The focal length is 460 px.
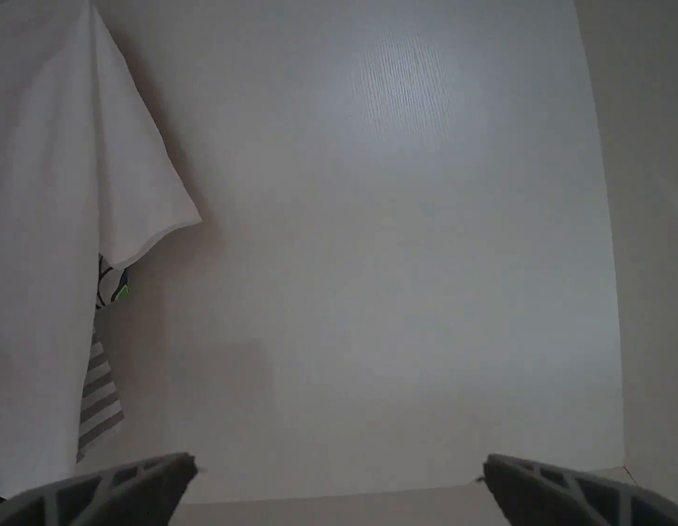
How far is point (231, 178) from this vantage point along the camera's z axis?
611 millimetres

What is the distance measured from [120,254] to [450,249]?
0.39 m

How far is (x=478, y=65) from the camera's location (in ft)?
1.76

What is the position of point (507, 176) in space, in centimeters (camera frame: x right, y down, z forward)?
(19.9, -10.5, 54.7)

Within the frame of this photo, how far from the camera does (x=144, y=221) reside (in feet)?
1.67

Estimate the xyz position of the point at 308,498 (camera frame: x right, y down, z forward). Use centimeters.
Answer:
(-4.8, 35.7, 65.3)

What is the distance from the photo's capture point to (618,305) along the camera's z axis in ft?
1.75

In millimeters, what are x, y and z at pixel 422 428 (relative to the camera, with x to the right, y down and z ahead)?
(116, 226, 606)

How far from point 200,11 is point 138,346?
472 millimetres

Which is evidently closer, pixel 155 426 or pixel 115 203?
pixel 115 203

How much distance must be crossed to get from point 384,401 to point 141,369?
0.37m

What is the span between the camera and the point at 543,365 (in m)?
0.56

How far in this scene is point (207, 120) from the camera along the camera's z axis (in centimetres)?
60.7

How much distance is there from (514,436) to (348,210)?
37.7 cm

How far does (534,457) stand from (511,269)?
0.27 metres

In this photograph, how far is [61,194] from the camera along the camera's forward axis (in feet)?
1.48

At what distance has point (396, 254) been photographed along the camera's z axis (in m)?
0.58

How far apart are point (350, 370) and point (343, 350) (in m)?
0.03

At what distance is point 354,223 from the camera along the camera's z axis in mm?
588
